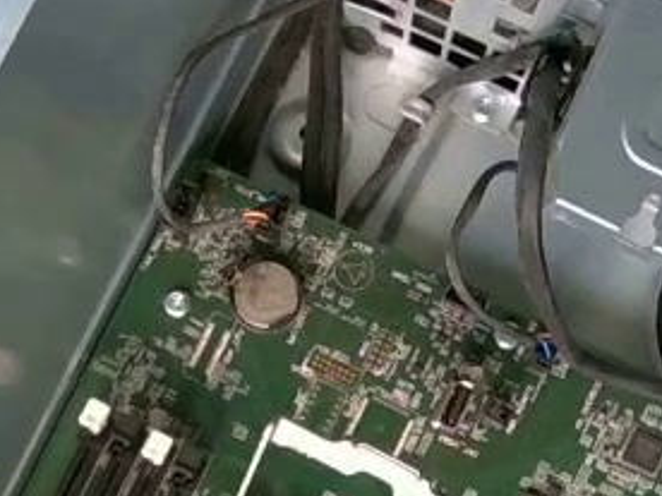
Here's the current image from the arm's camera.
The additional distance from the camera to the spot at pixel column 277, row 264, beyond the spot at pixel column 82, row 197, is 5.3 cm.
The distance from the camera to the spot at pixel column 183, row 259 is 29.4 cm.
The scene depth at the spot at pixel column 70, row 3 is 18.4 cm.
The scene depth at the spot at pixel column 500, row 274 is 30.3 cm.
Looking through the camera, the spot at pixel column 219, row 255 is about 29.4 cm away.
Measured from the camera, the spot at pixel column 555, row 99 is 22.8 cm away.
